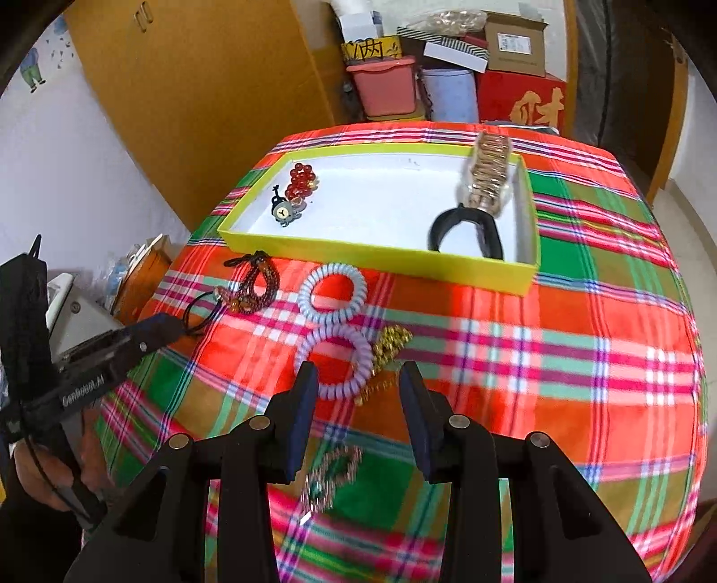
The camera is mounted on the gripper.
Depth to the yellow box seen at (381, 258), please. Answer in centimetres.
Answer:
18.9 centimetres.
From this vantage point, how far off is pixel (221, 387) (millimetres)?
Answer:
Pixel (221, 387) sits about 181 millimetres away.
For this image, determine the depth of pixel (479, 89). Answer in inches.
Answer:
It's roughly 26.9 inches from the lens.
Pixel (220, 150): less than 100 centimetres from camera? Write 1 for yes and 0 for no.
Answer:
1
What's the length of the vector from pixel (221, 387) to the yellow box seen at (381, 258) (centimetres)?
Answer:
About 15.1 centimetres apart.
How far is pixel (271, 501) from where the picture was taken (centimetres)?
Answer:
The depth is 13.0 centimetres.
